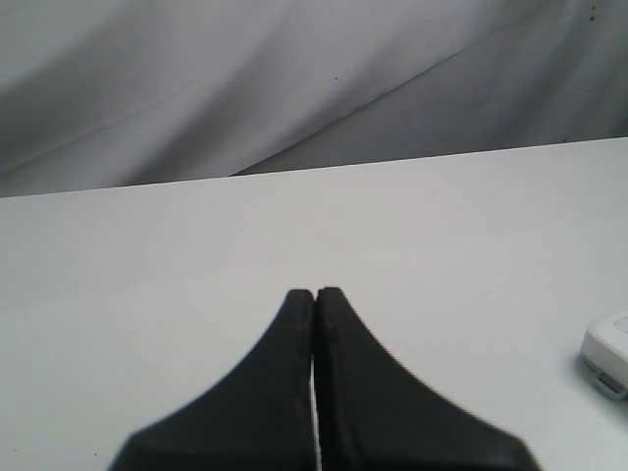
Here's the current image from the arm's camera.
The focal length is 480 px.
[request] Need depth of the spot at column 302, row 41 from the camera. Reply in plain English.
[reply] The spot at column 302, row 41 appears at a camera distance of 90.0 centimetres.
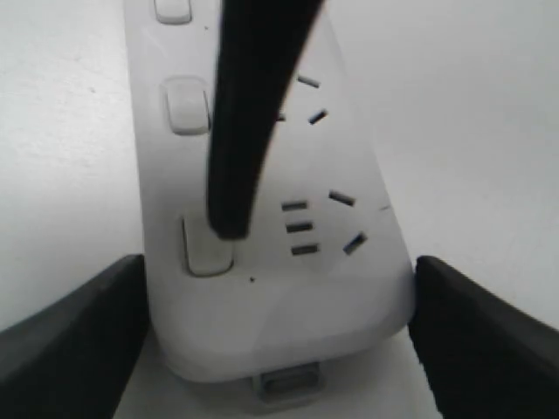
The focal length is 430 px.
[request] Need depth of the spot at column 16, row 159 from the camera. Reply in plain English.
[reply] The spot at column 16, row 159 appears at a camera distance of 14.5 centimetres.
